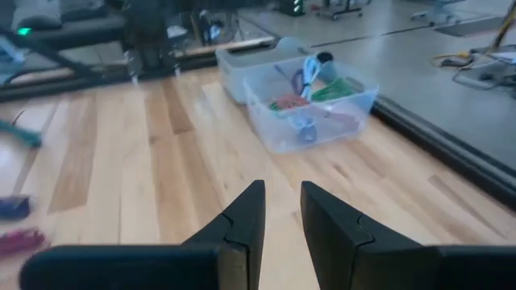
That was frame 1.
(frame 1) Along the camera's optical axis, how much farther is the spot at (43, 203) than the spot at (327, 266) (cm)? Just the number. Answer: 27.2
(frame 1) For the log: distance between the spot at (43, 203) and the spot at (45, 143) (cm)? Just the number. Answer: 16.3
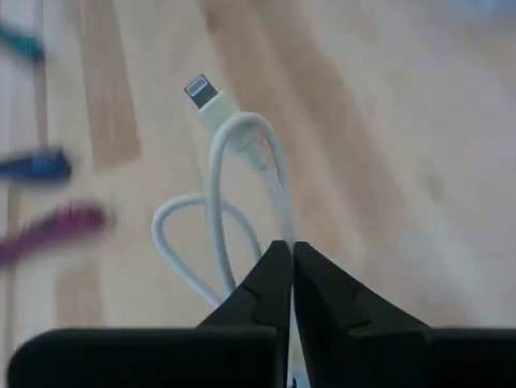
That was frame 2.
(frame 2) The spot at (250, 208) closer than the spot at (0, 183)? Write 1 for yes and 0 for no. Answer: 1
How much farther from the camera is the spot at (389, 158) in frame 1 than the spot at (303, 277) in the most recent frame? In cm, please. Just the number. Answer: 31.4
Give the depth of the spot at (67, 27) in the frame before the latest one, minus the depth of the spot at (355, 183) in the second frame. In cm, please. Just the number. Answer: 61.6
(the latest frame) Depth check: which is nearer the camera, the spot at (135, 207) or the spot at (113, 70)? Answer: spot at (135, 207)
